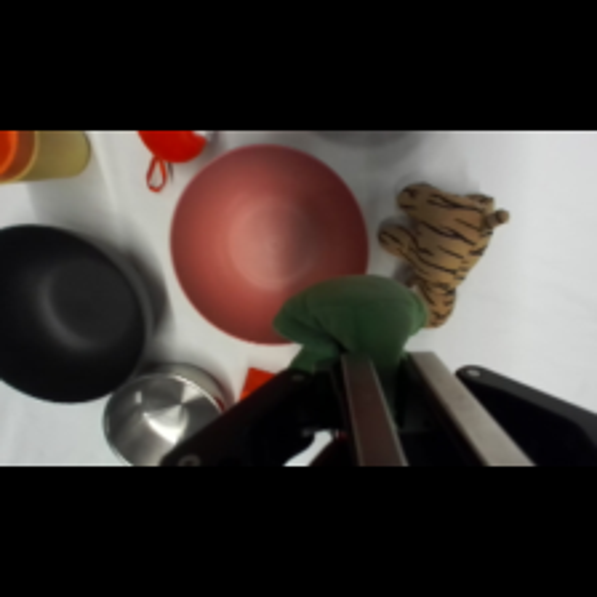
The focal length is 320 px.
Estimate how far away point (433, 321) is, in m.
0.301
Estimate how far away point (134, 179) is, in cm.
32.5
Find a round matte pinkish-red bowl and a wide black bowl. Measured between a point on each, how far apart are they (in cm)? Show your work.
Round matte pinkish-red bowl: pixel (265, 241), depth ≈ 33.7 cm
Wide black bowl: pixel (65, 313), depth ≈ 36.0 cm
Difference in the image plane ≈ 23.8 cm
Depth difference = 36.0 - 33.7 = 2.3 cm
Distance = sqrt(difference in the image plane^2 + depth difference^2) = sqrt(23.8^2 + 2.3^2) = 23.9 cm
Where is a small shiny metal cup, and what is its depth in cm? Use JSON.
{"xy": [163, 414], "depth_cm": 39.5}
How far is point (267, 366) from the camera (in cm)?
37.9
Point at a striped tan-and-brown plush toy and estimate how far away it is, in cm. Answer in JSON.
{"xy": [441, 241], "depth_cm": 27.6}
